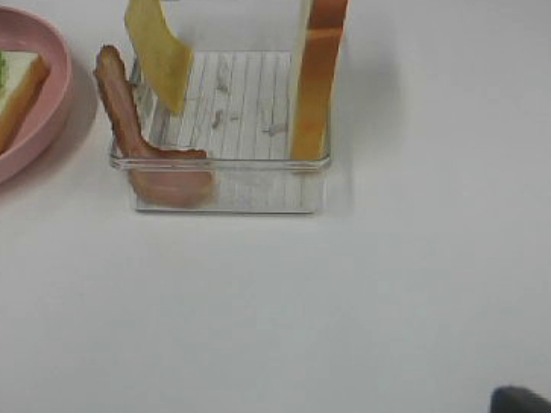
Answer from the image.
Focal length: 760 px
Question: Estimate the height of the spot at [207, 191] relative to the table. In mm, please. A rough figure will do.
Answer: 19 millimetres.

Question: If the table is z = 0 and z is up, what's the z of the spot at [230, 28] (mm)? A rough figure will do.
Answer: 19 millimetres.

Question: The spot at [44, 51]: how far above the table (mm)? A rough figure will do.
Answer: 20 millimetres.

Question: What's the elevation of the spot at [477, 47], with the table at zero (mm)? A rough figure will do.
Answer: 0 millimetres.

